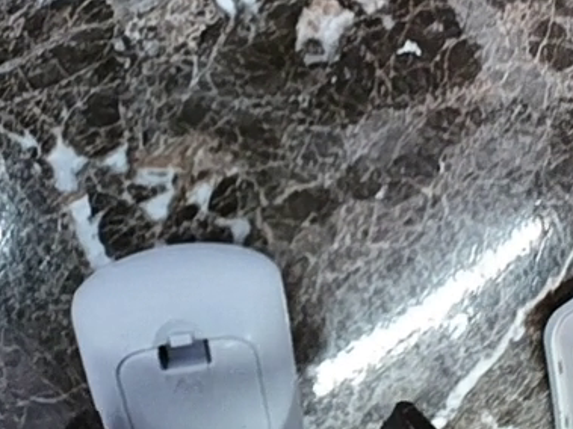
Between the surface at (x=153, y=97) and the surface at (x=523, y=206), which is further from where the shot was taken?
The surface at (x=523, y=206).

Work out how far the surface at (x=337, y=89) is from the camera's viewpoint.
About 11.7 cm.

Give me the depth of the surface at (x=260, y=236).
About 11.8 cm.

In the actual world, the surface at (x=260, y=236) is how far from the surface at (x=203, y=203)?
About 1.5 cm.

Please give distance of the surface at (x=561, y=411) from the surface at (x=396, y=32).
About 12.2 cm.

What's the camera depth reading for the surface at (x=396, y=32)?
About 11.9 cm.

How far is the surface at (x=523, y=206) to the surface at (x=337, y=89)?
About 6.2 cm.

